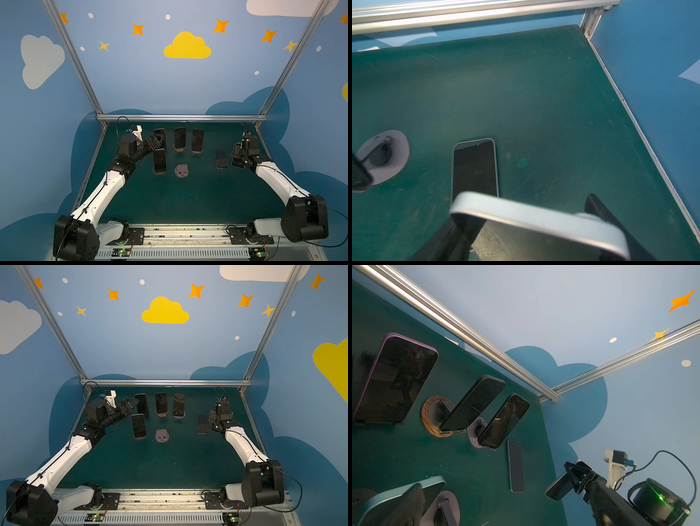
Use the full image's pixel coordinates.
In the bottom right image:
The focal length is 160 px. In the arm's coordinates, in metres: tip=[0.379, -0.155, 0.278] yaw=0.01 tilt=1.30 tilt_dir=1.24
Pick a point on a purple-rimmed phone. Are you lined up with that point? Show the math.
Purple-rimmed phone: at (394, 379)
Going straight down, the gripper lands at: (355, 518)
Gap right in the image ≈ -0.049 m, ignoring height (the point only appears right of the landing spot because of the viewpoint)
Gap up in the image ≈ 0.144 m
Image right, in the arm's axes = (cos(yaw), sin(yaw)) = (cos(0.01), sin(0.01)) = (1.000, 0.010)
Image up, in the arm's axes = (-sin(yaw), cos(yaw)) = (-0.010, 1.000)
Move = gap right × image right + gap up × image up = -0.049 × (1.000, 0.010) + 0.144 × (-0.010, 1.000) = (-0.050, 0.144) m
New position = tip + move = (0.379, -0.155) + (-0.050, 0.144) = (0.329, -0.011) m
Length of the move = √((-0.050)² + 0.144²) = 0.152 m
Lined up (within 0.02 m)? 0.152 ≥ 0.02, so no
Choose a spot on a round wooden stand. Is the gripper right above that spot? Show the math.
Round wooden stand: at (430, 417)
Going straight down, the gripper lands at: (355, 518)
Gap right in the image ≈ 0.052 m
Gap up in the image ≈ 0.165 m
Image right, in the arm's axes = (cos(yaw), sin(yaw)) = (cos(0.01), sin(0.01)) = (1.000, 0.010)
Image up, in the arm's axes = (-sin(yaw), cos(yaw)) = (-0.010, 1.000)
Move = gap right × image right + gap up × image up = 0.052 × (1.000, 0.010) + 0.165 × (-0.010, 1.000) = (0.050, 0.166) m
New position = tip + move = (0.379, -0.155) + (0.050, 0.166) = (0.429, 0.011) m
Length of the move = √(0.050² + 0.166²) = 0.173 m
Lined up (within 0.02 m)? 0.173 ≥ 0.02, so no
